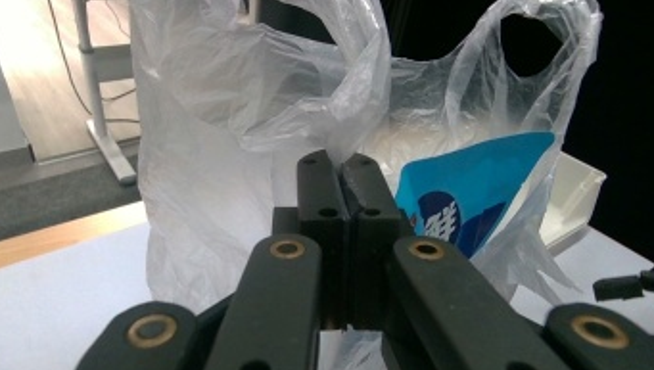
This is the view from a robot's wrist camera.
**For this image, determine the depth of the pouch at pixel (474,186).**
9.1 inches

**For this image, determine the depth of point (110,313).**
14.8 inches

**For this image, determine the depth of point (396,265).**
3.0 inches

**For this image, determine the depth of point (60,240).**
17.8 inches

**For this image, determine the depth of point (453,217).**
9.1 inches

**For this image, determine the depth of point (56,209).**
53.6 inches

